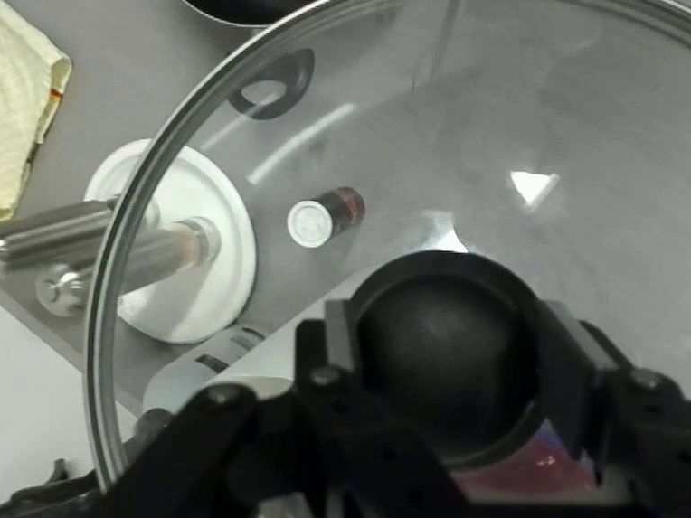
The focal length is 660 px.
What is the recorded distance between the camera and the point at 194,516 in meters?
0.093

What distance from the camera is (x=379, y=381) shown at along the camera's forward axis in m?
0.161

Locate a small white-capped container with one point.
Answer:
(310, 223)

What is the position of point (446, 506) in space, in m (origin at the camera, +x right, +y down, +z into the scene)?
(0.013, 0.033, 0.087)

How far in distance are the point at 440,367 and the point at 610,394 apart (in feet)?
0.139

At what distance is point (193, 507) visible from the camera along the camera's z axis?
0.304 feet

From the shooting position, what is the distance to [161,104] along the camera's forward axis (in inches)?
27.75

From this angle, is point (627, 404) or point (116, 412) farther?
point (116, 412)

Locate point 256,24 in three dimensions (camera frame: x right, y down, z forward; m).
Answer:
(-0.077, -0.202, 0.573)

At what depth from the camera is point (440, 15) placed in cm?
22.5

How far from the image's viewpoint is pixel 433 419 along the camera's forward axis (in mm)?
157

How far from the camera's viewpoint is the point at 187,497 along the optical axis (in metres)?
0.092

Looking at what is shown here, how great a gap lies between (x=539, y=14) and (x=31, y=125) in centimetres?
70.8

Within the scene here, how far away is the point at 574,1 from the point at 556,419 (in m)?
0.131

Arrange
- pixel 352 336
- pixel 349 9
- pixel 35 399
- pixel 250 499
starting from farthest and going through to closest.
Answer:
pixel 35 399 → pixel 349 9 → pixel 352 336 → pixel 250 499

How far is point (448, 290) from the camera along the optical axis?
0.165 m

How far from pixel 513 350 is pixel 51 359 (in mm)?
712

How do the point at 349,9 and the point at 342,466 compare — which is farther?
the point at 349,9
